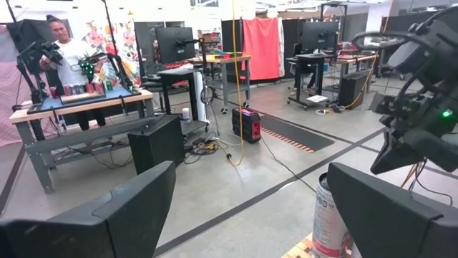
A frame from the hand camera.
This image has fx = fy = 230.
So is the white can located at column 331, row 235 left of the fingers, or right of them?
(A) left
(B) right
B

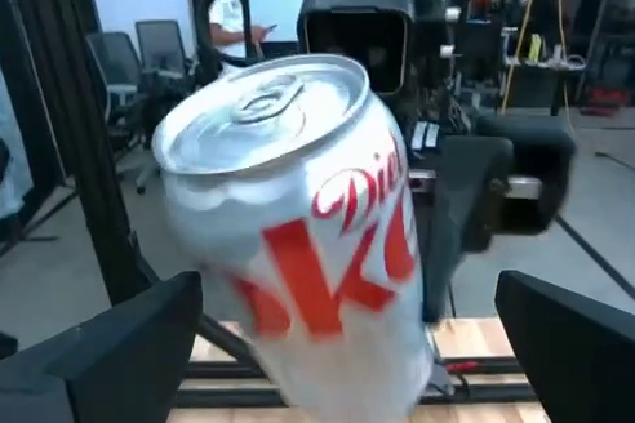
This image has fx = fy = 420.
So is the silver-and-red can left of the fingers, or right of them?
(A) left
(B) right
A

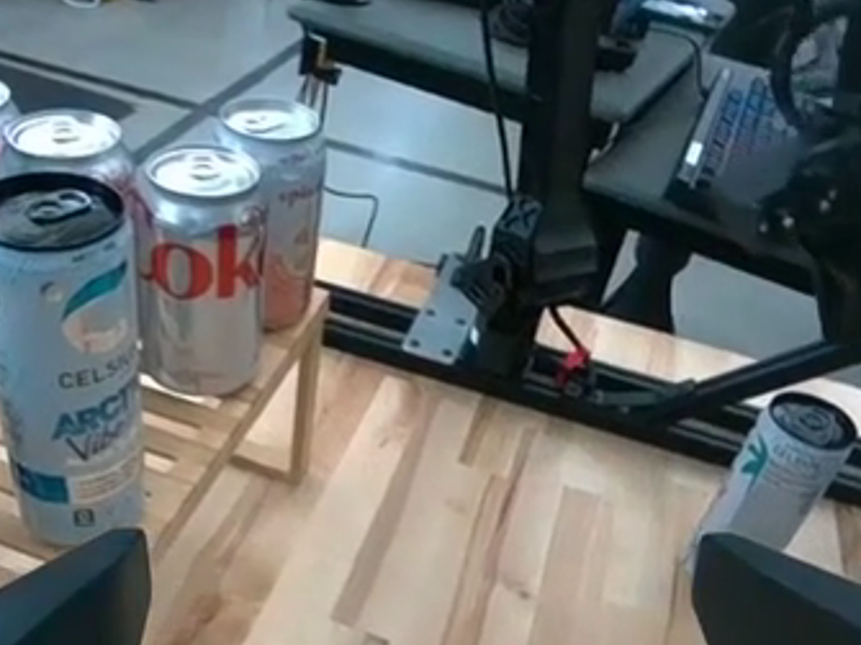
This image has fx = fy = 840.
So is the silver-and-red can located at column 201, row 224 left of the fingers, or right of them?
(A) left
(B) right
A

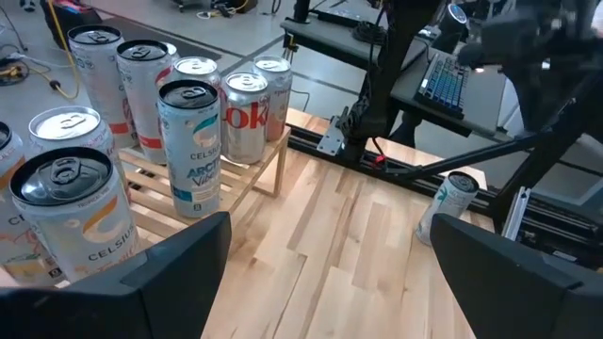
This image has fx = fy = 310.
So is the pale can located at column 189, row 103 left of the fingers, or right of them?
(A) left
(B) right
A

